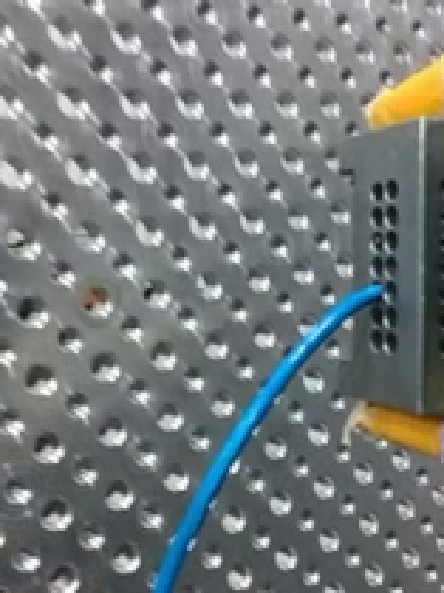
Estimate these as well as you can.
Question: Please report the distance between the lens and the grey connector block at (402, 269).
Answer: 116 mm

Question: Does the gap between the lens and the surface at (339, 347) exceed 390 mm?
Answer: No

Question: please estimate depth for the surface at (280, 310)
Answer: 289 mm

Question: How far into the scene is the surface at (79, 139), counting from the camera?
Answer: 246 mm

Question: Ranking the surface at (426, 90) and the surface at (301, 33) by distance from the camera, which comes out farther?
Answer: The surface at (301, 33)

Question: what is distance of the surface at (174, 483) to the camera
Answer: 268 mm

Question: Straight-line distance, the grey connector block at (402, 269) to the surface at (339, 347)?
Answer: 190 mm

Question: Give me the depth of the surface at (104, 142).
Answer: 250 mm

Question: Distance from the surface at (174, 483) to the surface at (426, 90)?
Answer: 183 mm

